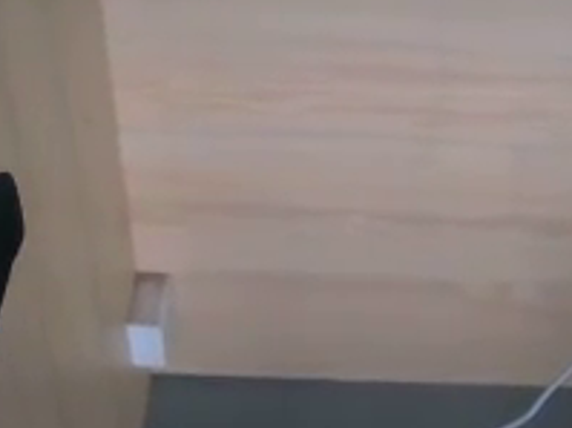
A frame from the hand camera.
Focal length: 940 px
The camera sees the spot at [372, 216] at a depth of 110 cm.
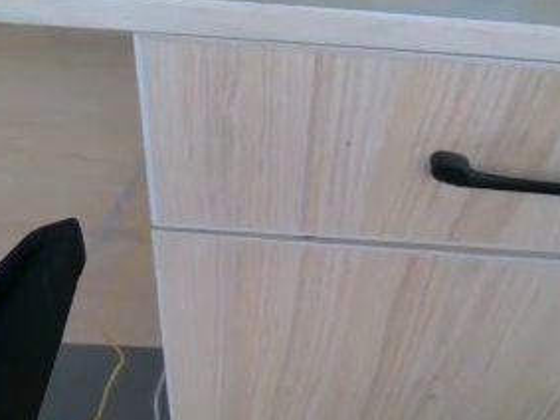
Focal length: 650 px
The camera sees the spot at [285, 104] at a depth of 34 cm.
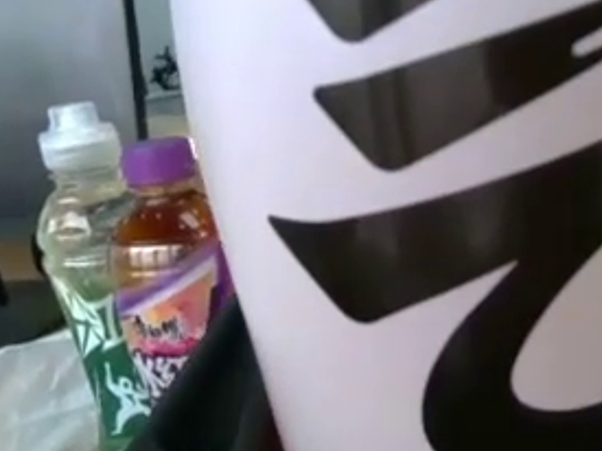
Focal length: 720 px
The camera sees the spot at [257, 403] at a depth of 9 cm.
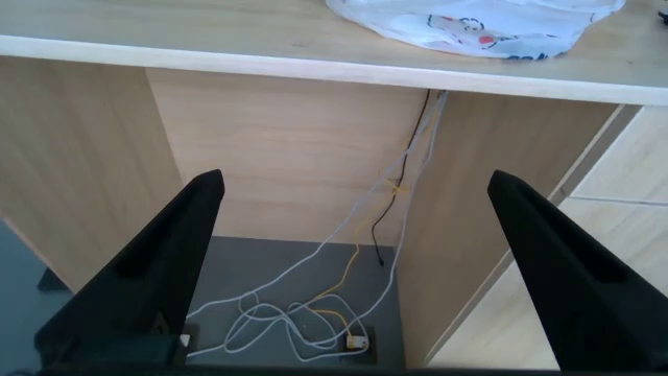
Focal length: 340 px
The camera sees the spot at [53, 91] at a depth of 59 cm.
